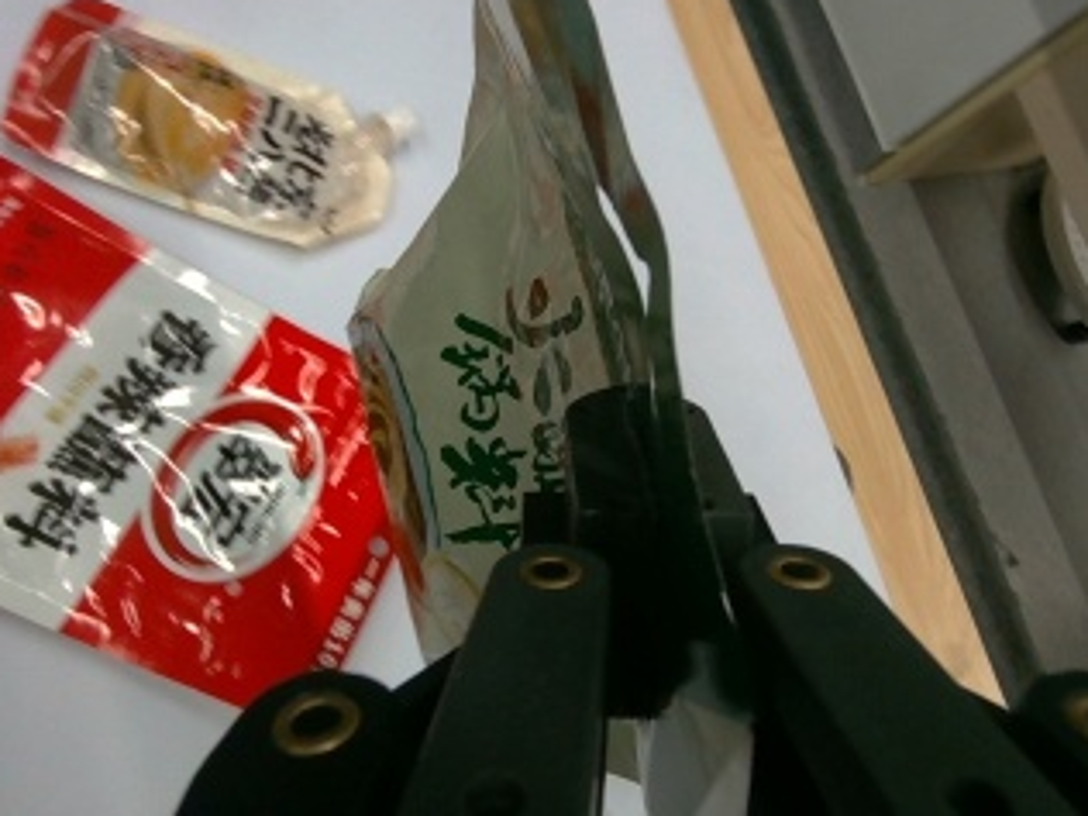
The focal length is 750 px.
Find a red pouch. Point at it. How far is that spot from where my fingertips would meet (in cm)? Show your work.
Where the fingertips would meet: pixel (622, 445), depth ~ 11.2 cm
Red pouch: pixel (105, 456), depth ~ 30.0 cm
Forward = object depth - fingertip depth = 30.0 - 11.2 = 18.8 cm
Right of the fingertips ~ -19.3 cm
Down from the fingertips ~ 1.5 cm
Total distance = sqrt(forward**2 + right**2 + down**2) = sqrt(18.8**2 + (-19.3)**2 + 1.5**2) = 27.0 cm
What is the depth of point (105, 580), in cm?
28.7
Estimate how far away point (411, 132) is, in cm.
40.4
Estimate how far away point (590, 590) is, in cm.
6.8
